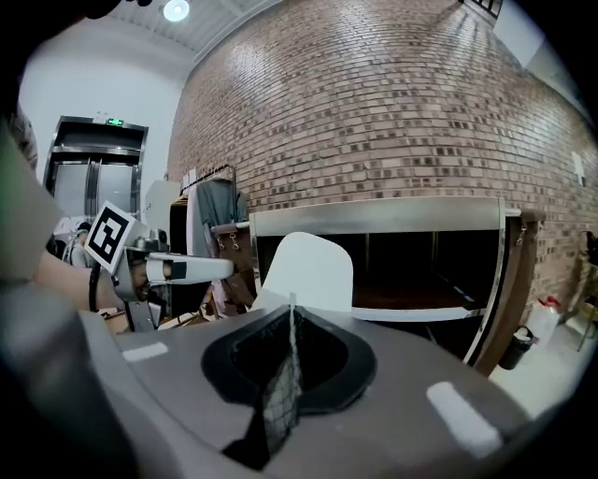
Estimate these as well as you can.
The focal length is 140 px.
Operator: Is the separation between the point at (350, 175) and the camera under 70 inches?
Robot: Yep
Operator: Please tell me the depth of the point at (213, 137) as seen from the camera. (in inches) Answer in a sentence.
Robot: From the viewpoint of this photo, the point at (213, 137) is 51.9 inches away.
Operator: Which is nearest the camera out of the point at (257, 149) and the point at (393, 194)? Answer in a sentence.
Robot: Of the two, the point at (257, 149) and the point at (393, 194), the one nearest the camera is the point at (393, 194).
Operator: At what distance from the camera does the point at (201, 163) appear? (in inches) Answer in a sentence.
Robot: The camera is separated from the point at (201, 163) by 57.4 inches.
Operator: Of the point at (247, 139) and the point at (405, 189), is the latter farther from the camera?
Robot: Nope
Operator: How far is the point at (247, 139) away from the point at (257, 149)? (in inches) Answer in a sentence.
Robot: The direct distance between the point at (247, 139) and the point at (257, 149) works out to 7.3 inches.
